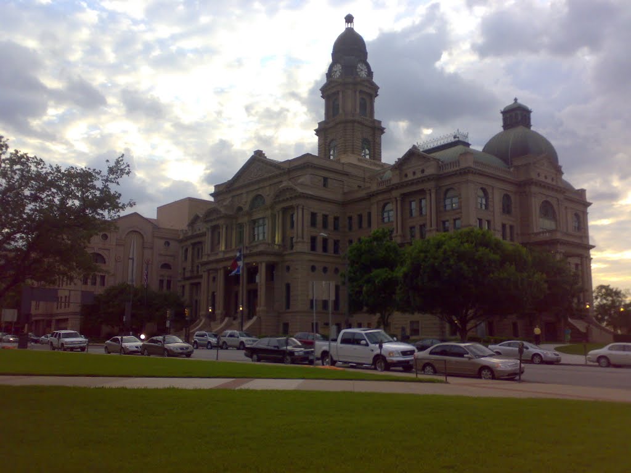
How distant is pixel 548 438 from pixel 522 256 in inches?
1692

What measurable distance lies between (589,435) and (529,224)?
2575 inches

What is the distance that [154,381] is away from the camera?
19.3 m

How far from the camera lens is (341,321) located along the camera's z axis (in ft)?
249

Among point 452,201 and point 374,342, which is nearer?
point 374,342

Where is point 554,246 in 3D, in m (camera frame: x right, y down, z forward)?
(26.92, 1.14, 69.25)

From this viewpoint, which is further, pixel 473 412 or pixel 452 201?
pixel 452 201

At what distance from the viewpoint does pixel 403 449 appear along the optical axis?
29.0 feet

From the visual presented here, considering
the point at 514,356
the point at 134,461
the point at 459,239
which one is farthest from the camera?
the point at 459,239

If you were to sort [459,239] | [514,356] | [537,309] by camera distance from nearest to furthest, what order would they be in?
1. [514,356]
2. [459,239]
3. [537,309]

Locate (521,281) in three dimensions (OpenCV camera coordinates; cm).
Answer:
(1595, 347, 4781)

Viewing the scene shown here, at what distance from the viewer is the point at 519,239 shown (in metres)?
72.1

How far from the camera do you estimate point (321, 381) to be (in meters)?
20.5

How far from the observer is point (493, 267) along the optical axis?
47375mm

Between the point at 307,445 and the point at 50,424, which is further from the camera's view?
the point at 50,424

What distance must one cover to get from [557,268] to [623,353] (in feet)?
93.3

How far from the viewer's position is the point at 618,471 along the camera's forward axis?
25.4ft

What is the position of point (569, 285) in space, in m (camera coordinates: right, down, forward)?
(25.43, 4.90, 61.62)

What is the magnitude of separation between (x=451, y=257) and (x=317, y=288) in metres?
20.7

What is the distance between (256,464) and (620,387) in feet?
60.8

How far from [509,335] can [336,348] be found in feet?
133

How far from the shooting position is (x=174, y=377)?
20.9 m

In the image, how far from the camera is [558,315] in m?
64.4
